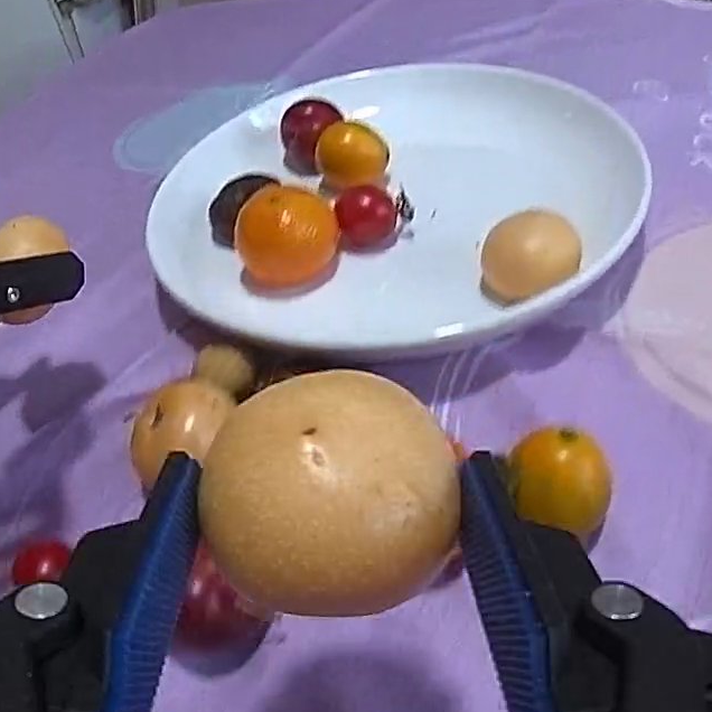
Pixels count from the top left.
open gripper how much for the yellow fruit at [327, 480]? 1.7 in
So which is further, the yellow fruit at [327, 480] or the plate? the plate
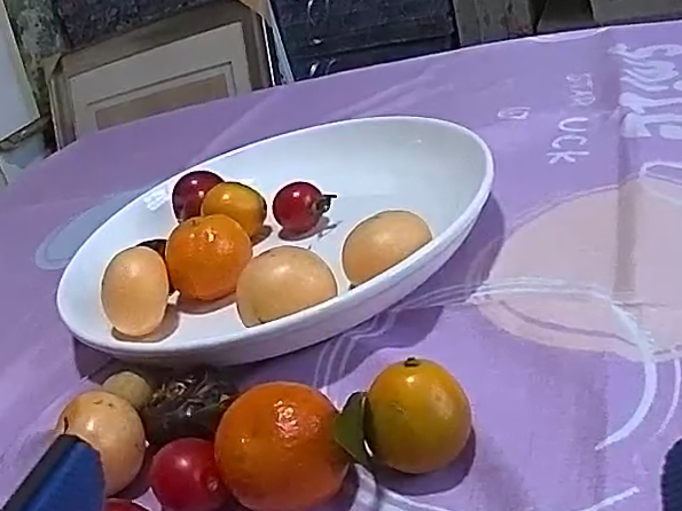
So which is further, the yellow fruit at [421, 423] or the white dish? the white dish
